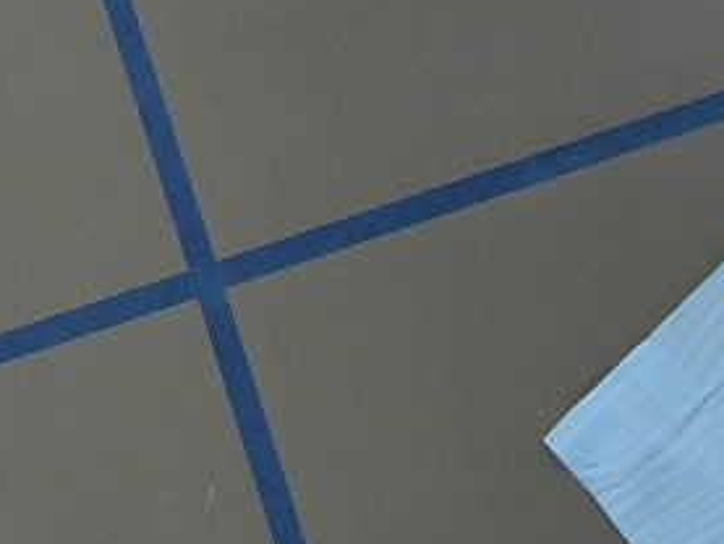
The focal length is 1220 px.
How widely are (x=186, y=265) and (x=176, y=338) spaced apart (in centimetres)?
2.5

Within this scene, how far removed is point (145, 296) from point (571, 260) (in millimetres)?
146

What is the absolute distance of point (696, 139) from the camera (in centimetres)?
43.1

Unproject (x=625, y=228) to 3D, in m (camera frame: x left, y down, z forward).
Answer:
(-0.090, -0.015, 0.427)

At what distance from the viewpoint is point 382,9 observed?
0.431 metres

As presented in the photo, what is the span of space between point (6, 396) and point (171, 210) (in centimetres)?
8.5

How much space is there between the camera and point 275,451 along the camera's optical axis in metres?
0.415

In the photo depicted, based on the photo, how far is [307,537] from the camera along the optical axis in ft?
1.354

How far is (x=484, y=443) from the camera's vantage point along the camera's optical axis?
41.8cm

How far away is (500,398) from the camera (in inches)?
16.51

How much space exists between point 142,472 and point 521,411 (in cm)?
12.8

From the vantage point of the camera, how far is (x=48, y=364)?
415mm

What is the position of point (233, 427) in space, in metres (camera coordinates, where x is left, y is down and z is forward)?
(0.043, 0.052, 0.415)

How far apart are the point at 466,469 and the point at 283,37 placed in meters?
0.161

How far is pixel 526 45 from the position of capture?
431 mm

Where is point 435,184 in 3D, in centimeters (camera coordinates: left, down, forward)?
(-2.5, -3.1, 42.6)

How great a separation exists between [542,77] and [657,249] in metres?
0.071

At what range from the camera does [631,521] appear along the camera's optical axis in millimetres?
416
